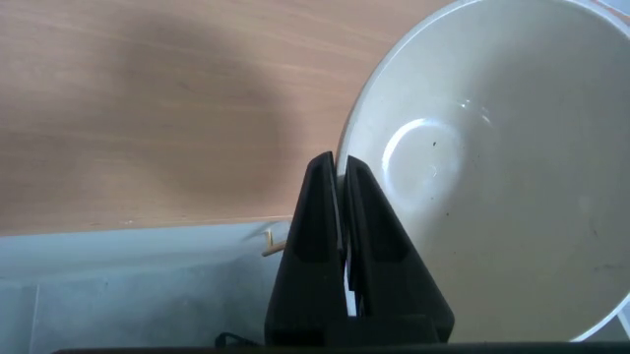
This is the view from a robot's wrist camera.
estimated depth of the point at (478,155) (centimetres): 16.4
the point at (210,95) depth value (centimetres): 24.7
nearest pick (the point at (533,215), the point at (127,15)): point at (533,215)
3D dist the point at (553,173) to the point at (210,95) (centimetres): 22.6
